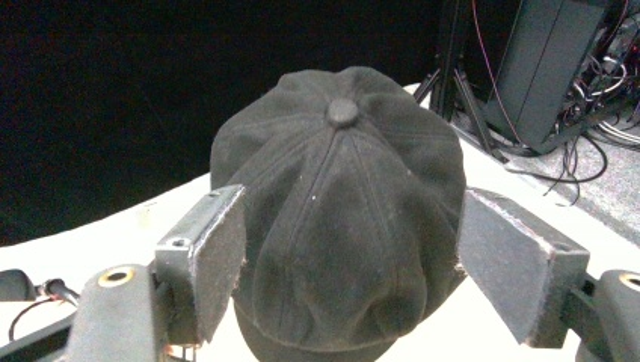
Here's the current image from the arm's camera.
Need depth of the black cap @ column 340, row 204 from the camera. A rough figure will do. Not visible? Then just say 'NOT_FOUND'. ~0.18 meters.
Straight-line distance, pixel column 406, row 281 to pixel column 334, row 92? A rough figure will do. ~0.12 meters.
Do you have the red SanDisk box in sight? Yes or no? No.
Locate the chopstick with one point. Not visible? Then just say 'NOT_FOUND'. NOT_FOUND
